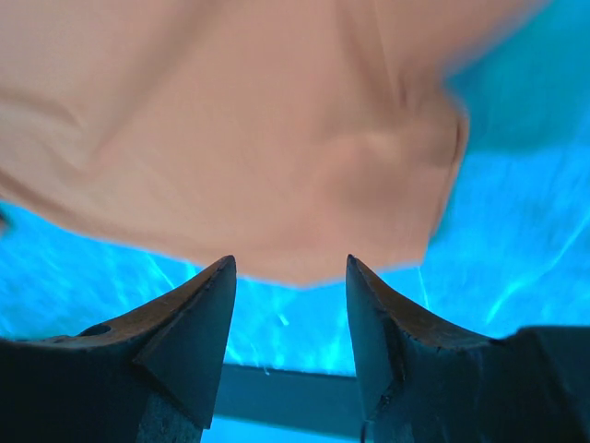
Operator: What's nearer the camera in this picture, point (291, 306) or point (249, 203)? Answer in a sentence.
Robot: Comparing point (291, 306) and point (249, 203), the smaller distance from the camera belongs to point (249, 203).
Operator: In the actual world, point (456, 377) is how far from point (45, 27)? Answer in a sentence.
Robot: The distance separating point (456, 377) and point (45, 27) is roughly 24.8 cm.
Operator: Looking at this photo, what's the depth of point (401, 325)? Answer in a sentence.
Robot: The camera is separated from point (401, 325) by 7.9 cm.
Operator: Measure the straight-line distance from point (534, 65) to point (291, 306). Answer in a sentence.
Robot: The direct distance between point (534, 65) and point (291, 306) works out to 21.6 cm.
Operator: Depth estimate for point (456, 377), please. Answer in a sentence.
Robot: Relative to the camera, point (456, 377) sits at a depth of 4.8 cm.
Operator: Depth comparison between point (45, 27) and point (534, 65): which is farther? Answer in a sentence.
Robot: Of point (45, 27) and point (534, 65), the one sitting further away is point (45, 27).
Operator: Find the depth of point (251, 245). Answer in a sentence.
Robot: The depth at point (251, 245) is 25.2 cm.
